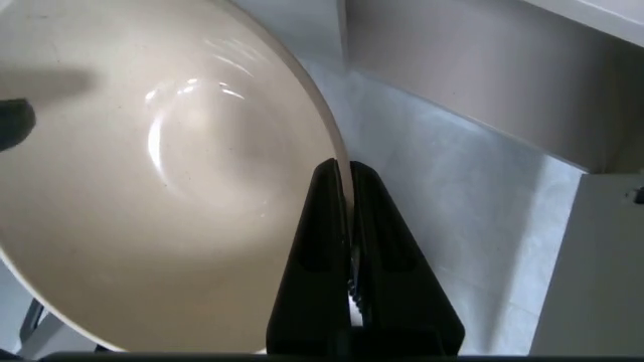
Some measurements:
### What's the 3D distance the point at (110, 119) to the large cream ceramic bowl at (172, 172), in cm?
Around 4.1 centimetres

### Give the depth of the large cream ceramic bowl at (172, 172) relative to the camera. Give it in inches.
Around 7.3 inches

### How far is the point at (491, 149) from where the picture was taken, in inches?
Around 23.2 inches

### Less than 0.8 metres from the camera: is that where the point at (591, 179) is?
Yes

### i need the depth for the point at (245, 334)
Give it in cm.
Around 14.3 centimetres

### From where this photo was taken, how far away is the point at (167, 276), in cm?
Around 16.9 centimetres

